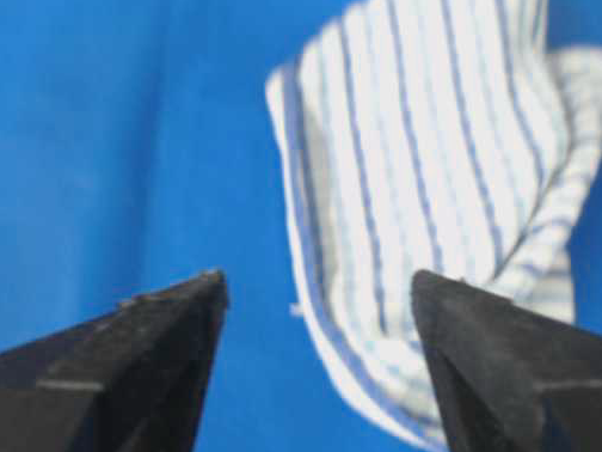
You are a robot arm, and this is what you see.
1. Range to the point at <11, 144> (centimeters)? Number only.
37.3
2. Please tell me the depth of the point at <208, 429> as seen from the camera. Answer in centimeters. Number only.
30.4
3. Estimate the distance that separates the point at <202, 75> and the point at <569, 399>. Answer in centimeters. Number only.
33.9
4. I want to know how far the point at <564, 25> is from the point at <208, 429>. Answer in centimeters. Number only.
28.7
5. The point at <202, 75> is it farther from camera than the point at <160, 382>? (yes/no)
Yes
6. What is the distance between the camera and the point at <569, 399> (centimeters)? Number only.
8.4
7. Guess how far the point at <599, 35> is from the lens. Answer in centimeters. Number only.
41.9
